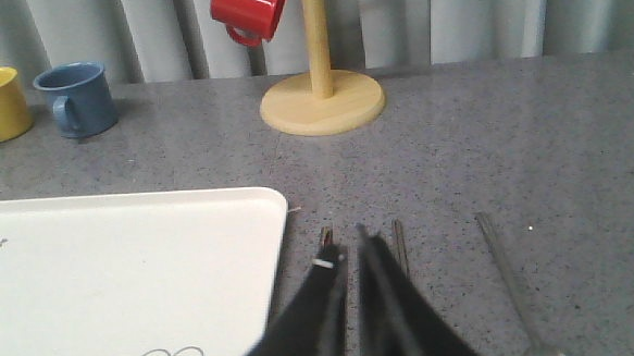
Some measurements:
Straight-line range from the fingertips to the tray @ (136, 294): 33.6 cm.
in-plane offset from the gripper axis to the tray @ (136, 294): Left by 15.9 cm, down by 18.0 cm.
